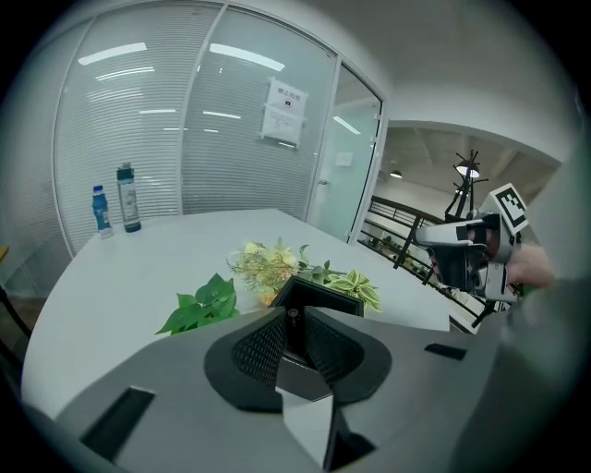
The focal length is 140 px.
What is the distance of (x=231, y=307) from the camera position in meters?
0.160

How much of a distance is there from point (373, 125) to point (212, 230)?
2258mm

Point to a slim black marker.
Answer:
[292,326]

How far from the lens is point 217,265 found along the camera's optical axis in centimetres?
32.3

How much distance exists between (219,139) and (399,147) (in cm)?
480.3

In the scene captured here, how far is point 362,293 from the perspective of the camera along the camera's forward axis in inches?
8.20

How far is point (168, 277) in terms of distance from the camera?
245 millimetres

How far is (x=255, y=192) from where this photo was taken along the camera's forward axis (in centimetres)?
103.7

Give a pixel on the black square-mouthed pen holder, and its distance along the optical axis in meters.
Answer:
[326, 290], 0.151 meters

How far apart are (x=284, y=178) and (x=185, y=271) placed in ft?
3.398

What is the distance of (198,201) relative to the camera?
0.835 meters

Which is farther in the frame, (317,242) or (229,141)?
(229,141)

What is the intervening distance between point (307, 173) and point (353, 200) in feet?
3.365

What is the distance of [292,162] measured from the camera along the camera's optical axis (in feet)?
3.551

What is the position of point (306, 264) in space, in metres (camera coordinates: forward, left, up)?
(0.338, -0.026, -0.066)

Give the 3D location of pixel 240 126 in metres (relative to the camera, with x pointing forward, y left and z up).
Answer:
(0.763, 0.375, 0.766)

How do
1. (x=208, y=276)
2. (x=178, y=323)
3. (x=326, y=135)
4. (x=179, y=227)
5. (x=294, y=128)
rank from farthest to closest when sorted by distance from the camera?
(x=326, y=135) → (x=294, y=128) → (x=179, y=227) → (x=208, y=276) → (x=178, y=323)

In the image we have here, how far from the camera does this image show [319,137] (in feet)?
3.606

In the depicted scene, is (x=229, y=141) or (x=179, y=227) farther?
(x=229, y=141)
